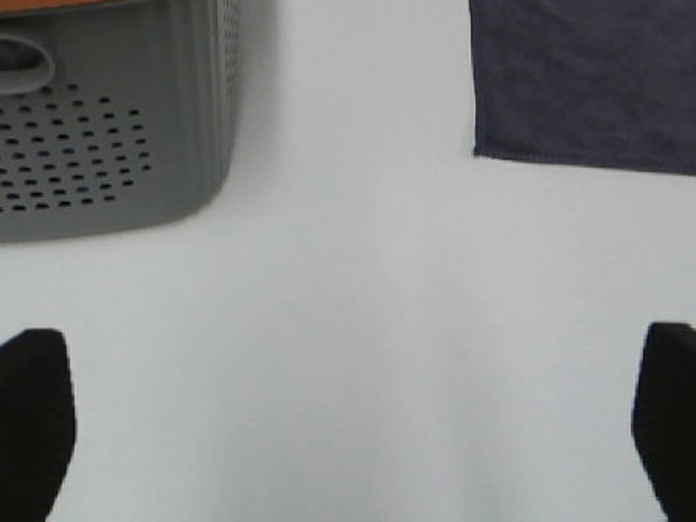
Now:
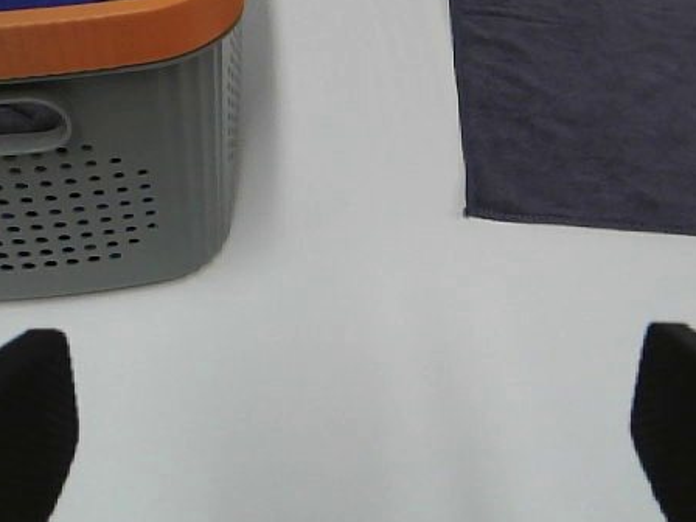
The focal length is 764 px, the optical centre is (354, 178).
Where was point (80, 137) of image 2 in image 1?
[64, 76]
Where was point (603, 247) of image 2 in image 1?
[618, 188]
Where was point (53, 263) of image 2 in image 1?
[44, 205]
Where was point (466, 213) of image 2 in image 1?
[476, 152]
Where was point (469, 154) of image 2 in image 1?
[481, 87]
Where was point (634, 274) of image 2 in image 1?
[649, 217]
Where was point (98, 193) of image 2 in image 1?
[88, 134]
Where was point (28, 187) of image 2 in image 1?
[12, 128]
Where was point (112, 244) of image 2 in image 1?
[105, 187]
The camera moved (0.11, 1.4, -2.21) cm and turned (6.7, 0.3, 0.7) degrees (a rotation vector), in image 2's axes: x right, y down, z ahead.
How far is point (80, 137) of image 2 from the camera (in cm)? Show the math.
In image 1: (64, 76)
Lens distortion: small
Corrected for the turn = (64, 76) rotated by (-6.7, -0.3, -0.7) degrees = (61, 169)
Disparity in y = 169 − 137 = 32 px
Pixels from centre = 169 − 178 = -9 px
Depth = (focal length × move down − pixels from centre × move ahead) / disparity = (764 × 1.4 − (-9) × (-2.21)) / 32 = (1069.6 − 19.89) / 32 = 1049.71 / 32 = 32.8 cm
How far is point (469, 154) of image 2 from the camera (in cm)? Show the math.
In image 1: (481, 87)
Lens distortion: small
Corrected for the turn = (481, 87) rotated by (-6.7, -0.3, -0.7) degrees = (475, 175)
Disparity in y = 175 − 154 = 21 px
Pixels from centre = 175 − 178 = -3 px
Depth = (focal length × move down − pixels from centre × move ahead) / disparity = (764 × 1.4 − (-3) × (-2.21)) / 21 = (1069.6 − 6.63) / 21 = 1062.97 / 21 = 50.6 cm
